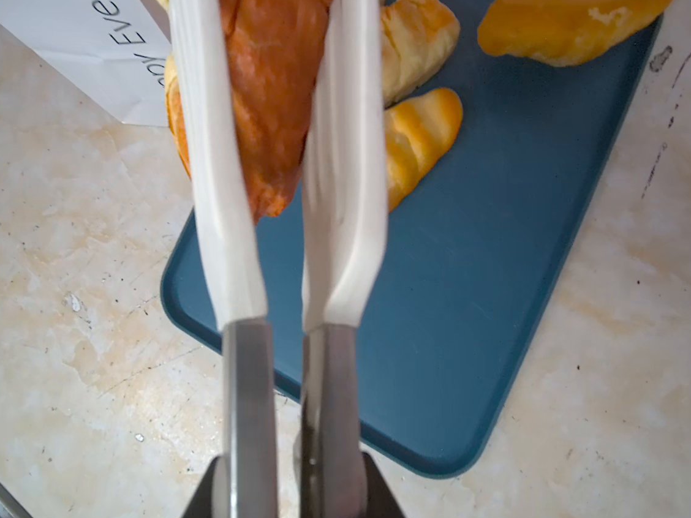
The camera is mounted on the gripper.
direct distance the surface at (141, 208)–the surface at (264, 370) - 335 millimeters
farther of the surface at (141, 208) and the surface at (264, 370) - the surface at (141, 208)
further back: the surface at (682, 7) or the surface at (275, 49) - the surface at (682, 7)
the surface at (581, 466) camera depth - 305 millimeters
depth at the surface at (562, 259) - 311 millimeters
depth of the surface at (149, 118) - 342 millimeters
